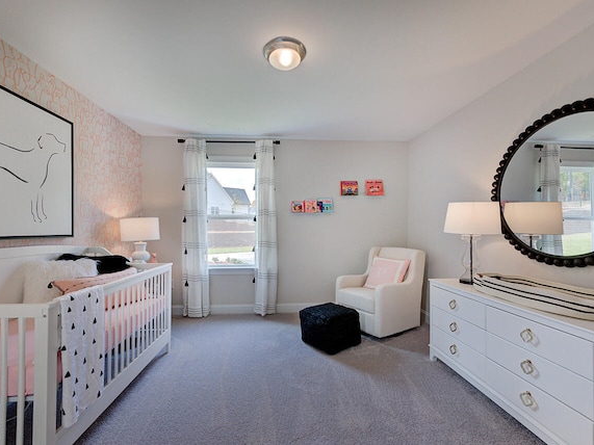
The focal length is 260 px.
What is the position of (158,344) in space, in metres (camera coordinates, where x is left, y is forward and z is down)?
(1.17, 2.13, 1.03)

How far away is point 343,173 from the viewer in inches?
135

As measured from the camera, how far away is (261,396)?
1.70 meters

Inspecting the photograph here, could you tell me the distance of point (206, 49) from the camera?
1612 mm

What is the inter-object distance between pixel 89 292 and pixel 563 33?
9.94 feet

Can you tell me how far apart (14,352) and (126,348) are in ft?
2.09

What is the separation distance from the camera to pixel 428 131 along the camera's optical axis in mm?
3069

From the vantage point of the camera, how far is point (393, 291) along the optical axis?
261 centimetres

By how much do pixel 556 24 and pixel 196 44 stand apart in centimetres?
206

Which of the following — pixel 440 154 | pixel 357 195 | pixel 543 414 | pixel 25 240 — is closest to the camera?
pixel 543 414

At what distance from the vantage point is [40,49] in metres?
1.59

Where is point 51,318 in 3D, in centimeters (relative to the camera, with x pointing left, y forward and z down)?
(107, 108, 42)

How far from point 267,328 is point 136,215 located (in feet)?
6.80

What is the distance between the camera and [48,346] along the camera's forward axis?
106 cm

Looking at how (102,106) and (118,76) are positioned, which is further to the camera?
(102,106)

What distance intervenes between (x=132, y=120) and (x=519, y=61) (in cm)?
339

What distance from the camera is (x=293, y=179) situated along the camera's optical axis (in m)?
3.37

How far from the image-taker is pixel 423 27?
1.46 metres

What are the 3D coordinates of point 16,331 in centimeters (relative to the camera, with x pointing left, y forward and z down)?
(163, 143, 63)

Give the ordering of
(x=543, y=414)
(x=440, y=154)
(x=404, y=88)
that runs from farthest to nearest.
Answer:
(x=440, y=154) → (x=404, y=88) → (x=543, y=414)

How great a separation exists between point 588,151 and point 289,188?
255cm

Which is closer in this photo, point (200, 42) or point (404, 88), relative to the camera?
point (200, 42)

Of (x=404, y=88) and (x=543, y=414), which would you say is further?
(x=404, y=88)
